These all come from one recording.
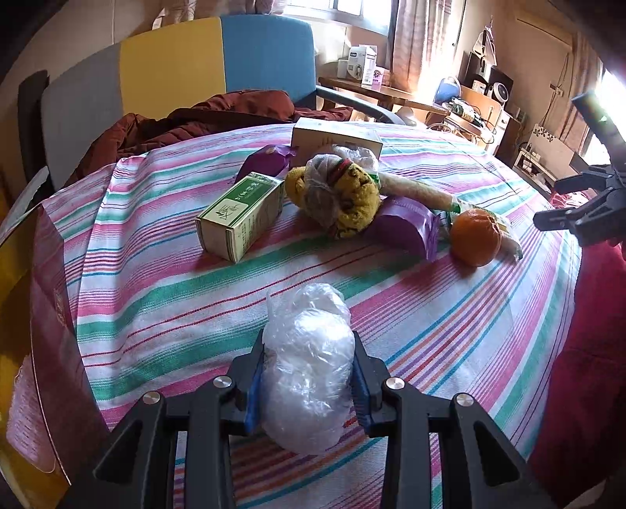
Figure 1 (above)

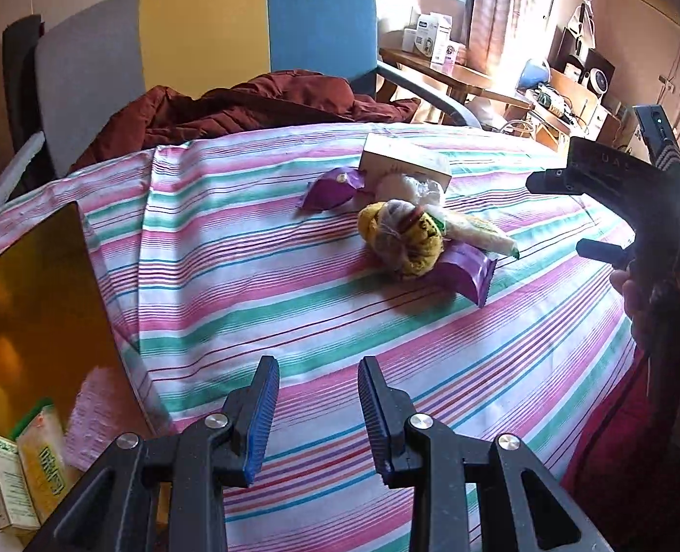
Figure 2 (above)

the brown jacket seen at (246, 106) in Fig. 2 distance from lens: 44.8 centimeters.
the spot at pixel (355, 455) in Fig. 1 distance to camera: 8.7 centimeters.
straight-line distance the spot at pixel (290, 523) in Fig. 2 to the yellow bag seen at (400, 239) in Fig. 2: 20.3 centimeters.
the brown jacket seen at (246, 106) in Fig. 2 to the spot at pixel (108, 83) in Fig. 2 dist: 55.7 centimeters.
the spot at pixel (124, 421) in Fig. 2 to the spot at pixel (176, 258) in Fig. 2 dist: 15.9 centimeters.
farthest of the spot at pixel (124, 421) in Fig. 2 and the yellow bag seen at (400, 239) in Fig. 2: The yellow bag seen at (400, 239) in Fig. 2.
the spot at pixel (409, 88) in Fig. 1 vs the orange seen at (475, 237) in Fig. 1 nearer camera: The orange seen at (475, 237) in Fig. 1.
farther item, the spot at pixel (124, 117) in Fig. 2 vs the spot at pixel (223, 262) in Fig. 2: The spot at pixel (124, 117) in Fig. 2.
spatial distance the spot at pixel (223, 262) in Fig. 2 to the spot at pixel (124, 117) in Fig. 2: 42.6 centimeters.
